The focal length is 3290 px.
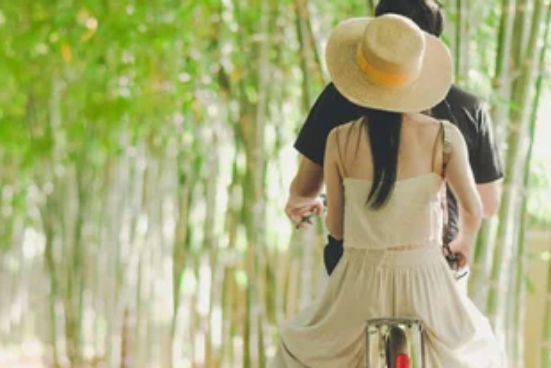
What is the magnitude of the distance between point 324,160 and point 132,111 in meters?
13.6

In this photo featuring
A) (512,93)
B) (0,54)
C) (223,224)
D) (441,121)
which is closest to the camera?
(441,121)

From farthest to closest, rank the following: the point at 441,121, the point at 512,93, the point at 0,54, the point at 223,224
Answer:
the point at 223,224 > the point at 0,54 > the point at 512,93 > the point at 441,121

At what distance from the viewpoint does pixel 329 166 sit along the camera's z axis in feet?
34.3

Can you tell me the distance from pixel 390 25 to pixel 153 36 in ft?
39.6

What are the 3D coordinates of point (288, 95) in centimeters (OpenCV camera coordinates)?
(11, -71, 2633)

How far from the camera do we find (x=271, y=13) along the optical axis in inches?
891

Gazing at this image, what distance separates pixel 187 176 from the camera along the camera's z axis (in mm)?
29421

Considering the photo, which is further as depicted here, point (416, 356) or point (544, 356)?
point (544, 356)

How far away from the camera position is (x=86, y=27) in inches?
962

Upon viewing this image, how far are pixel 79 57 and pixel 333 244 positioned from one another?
15.4m

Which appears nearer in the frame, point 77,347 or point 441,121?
point 441,121

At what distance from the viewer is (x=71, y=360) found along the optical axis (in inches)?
1342

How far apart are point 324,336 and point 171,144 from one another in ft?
64.8

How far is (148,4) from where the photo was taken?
2259 cm

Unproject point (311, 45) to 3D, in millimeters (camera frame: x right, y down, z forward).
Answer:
(222, -846, 20124)

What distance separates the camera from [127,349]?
1309 inches

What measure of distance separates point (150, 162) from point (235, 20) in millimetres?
9708

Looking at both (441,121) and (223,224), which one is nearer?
(441,121)

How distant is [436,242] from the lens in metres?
10.4

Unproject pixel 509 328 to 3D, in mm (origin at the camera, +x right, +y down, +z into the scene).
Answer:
(1366, 841, 19250)

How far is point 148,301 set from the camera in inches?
1232

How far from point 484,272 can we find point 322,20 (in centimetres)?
631
